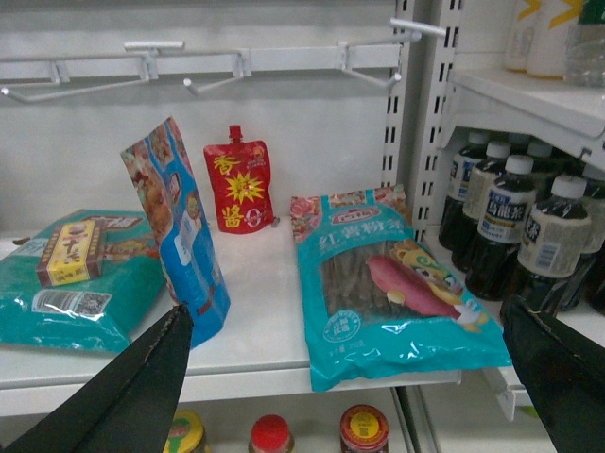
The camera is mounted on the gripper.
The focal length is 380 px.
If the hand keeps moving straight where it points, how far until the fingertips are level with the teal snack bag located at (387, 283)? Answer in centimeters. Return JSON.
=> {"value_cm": 26.9}
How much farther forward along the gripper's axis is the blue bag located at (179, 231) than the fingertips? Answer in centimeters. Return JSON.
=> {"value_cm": 23.8}
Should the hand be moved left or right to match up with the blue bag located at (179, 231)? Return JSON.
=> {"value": "left"}
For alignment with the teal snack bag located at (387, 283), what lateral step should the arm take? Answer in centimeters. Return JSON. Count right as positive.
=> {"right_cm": 8.1}
